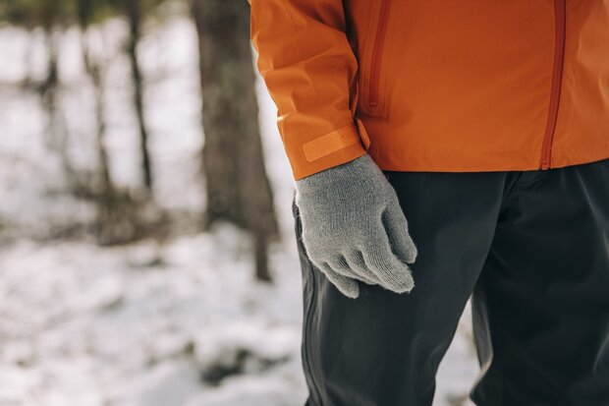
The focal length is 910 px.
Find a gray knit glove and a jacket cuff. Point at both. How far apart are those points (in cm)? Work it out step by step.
Gray knit glove: pixel (356, 227), depth ≈ 113.6 cm
Jacket cuff: pixel (325, 150), depth ≈ 115.2 cm
Difference in the image plane ≈ 10.3 cm
Depth difference = 115.2 − 113.6 = 1.6 cm
Straight-line distance = √(difference in the image plane² + depth difference²) = √(10.3² + 1.6²) = 10.4 cm
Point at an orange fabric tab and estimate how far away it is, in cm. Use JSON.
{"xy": [331, 143], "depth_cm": 115.1}
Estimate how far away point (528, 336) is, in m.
1.297
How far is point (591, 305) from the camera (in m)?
1.256
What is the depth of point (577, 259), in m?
1.236
